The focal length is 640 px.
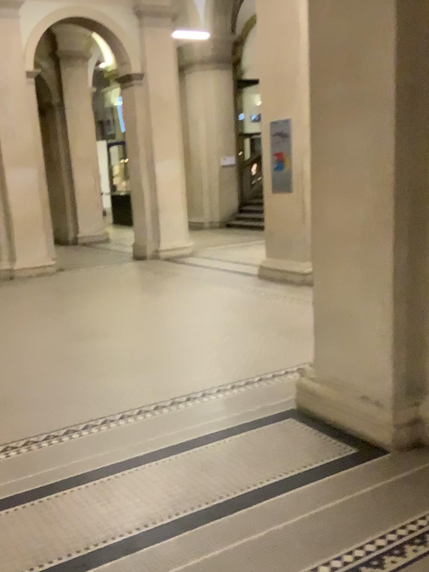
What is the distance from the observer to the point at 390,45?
128 inches

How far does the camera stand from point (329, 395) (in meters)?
3.83

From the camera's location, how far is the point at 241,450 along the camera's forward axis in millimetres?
3526

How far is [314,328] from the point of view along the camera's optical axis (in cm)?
391

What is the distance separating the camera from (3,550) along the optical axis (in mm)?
2650

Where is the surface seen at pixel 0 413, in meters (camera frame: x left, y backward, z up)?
(1.43, -4.22, -0.85)

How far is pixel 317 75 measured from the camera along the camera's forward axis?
3653 millimetres

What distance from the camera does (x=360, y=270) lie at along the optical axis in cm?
359

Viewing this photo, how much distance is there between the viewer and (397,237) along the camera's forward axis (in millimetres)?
3343

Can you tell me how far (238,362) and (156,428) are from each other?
49.9 inches

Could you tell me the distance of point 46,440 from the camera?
3770 mm

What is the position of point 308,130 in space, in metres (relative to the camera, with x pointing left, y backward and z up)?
(-0.54, -3.77, 0.90)

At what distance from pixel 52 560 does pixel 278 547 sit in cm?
93

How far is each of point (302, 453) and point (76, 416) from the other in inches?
59.9

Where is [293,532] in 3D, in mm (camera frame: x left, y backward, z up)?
(-334, -2684, -1045)
